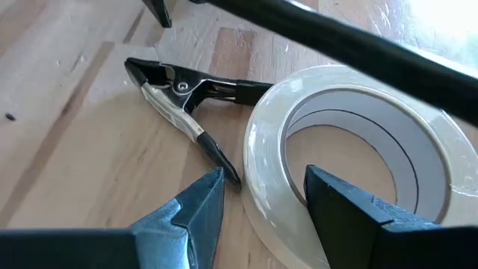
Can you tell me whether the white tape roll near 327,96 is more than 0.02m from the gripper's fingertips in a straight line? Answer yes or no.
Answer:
yes
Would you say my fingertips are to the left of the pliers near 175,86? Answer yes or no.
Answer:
no
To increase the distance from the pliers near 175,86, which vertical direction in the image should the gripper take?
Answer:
down
